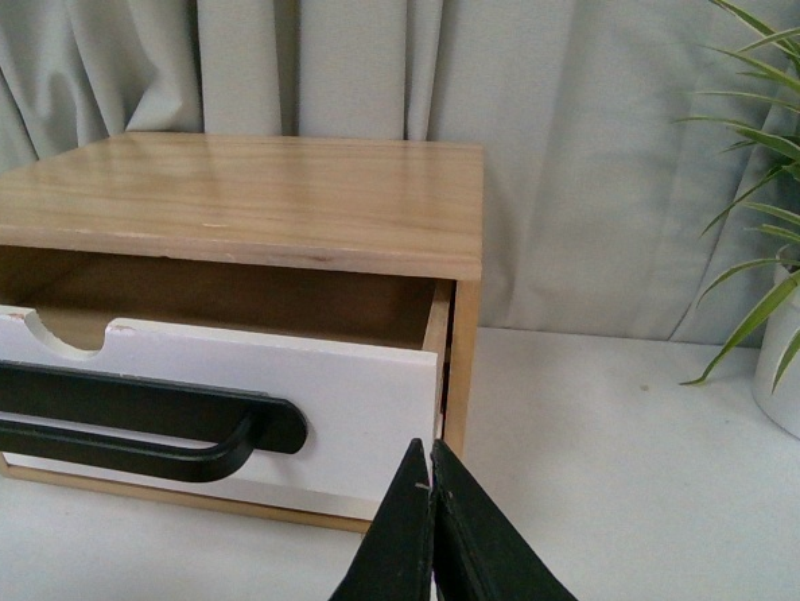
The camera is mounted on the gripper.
Teleop here — fingers closer to the black handle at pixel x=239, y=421 or the drawer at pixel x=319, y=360?

drawer

